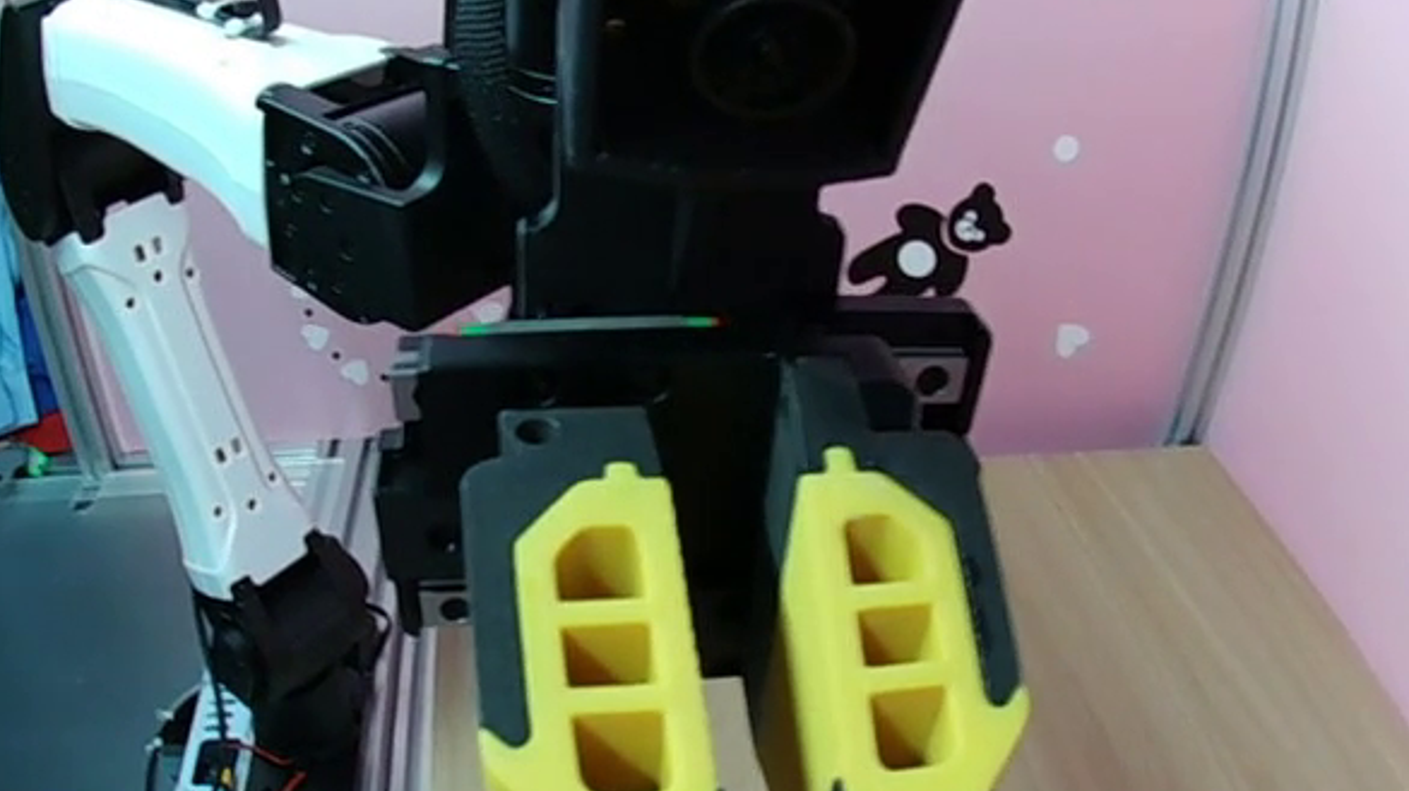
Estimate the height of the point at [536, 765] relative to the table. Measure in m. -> It's 0.386 meters up.
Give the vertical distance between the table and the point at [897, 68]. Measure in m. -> It's 0.451 meters up.
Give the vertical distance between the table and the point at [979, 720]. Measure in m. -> It's 0.386 meters up.
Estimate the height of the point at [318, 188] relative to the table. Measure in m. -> It's 0.389 meters up.
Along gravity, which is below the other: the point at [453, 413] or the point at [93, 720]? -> The point at [93, 720] is lower.
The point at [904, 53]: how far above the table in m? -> Its height is 0.453 meters.
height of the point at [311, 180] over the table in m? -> Its height is 0.391 meters.
